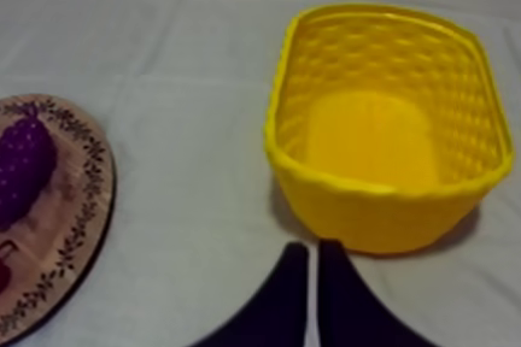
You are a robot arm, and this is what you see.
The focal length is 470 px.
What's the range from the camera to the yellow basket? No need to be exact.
0.46 m.
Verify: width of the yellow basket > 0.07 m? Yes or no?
Yes.
